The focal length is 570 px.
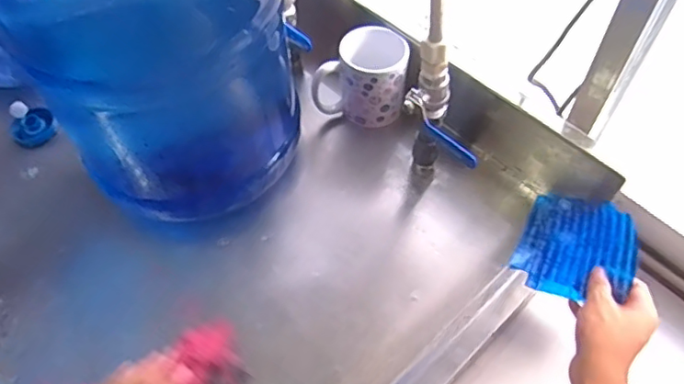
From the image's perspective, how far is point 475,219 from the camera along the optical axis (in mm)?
880

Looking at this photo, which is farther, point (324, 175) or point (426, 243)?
point (324, 175)

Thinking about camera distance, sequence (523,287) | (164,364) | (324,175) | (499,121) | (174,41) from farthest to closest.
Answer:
1. (324,175)
2. (499,121)
3. (523,287)
4. (164,364)
5. (174,41)

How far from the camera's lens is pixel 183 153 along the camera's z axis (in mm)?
560

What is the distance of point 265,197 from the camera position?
2.245ft

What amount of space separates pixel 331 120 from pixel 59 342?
417mm

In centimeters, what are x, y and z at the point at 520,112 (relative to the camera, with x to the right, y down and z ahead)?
(21.1, -9.4, 67.1)

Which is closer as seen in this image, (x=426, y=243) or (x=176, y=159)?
(x=176, y=159)

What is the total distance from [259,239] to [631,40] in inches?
16.96

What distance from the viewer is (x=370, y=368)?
56.4cm

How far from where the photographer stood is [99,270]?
2.104 feet

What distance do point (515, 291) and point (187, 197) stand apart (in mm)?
363

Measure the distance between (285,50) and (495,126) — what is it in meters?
0.271

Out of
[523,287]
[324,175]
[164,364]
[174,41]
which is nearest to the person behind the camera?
[174,41]

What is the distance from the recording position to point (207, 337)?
57.8 centimetres

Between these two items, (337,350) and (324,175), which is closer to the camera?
(337,350)

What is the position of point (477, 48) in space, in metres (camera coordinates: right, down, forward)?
(0.152, -0.162, 0.638)

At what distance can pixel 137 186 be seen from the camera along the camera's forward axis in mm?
591

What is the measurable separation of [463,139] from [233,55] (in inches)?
13.48

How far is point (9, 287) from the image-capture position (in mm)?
637

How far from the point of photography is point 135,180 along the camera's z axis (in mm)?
584

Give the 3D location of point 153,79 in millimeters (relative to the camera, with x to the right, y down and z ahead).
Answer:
(-166, -99, 499)

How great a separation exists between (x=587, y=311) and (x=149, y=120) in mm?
440
